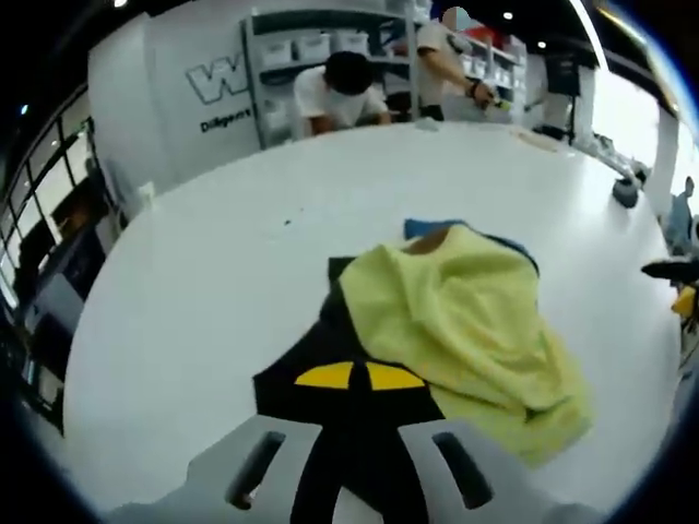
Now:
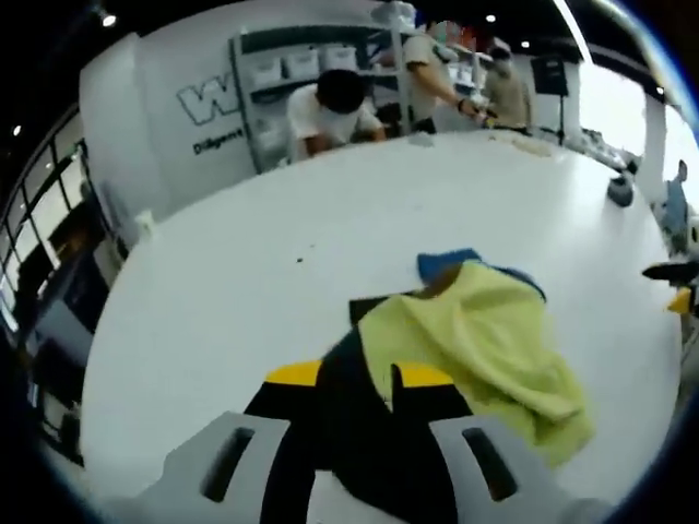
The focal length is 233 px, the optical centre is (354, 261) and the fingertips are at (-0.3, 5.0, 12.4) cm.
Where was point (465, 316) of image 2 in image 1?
[444, 281]
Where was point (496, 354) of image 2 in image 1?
[474, 326]
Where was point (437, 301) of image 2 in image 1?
[414, 259]
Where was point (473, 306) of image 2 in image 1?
[455, 272]
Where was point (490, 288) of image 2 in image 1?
[475, 254]
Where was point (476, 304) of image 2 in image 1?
[458, 270]
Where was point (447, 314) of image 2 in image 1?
[423, 275]
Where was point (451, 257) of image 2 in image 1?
[439, 224]
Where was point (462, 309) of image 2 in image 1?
[441, 273]
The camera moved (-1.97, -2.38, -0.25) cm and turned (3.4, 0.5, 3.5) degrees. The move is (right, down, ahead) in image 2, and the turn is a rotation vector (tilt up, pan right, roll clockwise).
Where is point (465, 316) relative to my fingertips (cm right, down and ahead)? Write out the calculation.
Same point in image 1: (444, 281)
Lens distortion: too large to triangulate
Depth ≈ 15.3 cm
Right of the camera ≈ 8.1 cm
Down from the camera ≈ 3.9 cm
From the fingertips = (right, down, depth) - fingertips = (8.1, 3.9, 15.3) - (-0.3, 5.0, 12.4) = (8.4, -1.1, 2.9) cm
Would closing now pinch that exact spot? no
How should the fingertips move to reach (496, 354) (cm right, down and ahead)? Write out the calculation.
Same point in image 1: (474, 326)
Lens distortion: too large to triangulate
Depth ≈ 13.0 cm
Right of the camera ≈ 9.8 cm
Down from the camera ≈ 6.4 cm
From the fingertips = (right, down, depth) - fingertips = (9.8, 6.4, 13.0) - (-0.3, 5.0, 12.4) = (10.1, 1.4, 0.6) cm
Would closing now pinch that exact spot? no
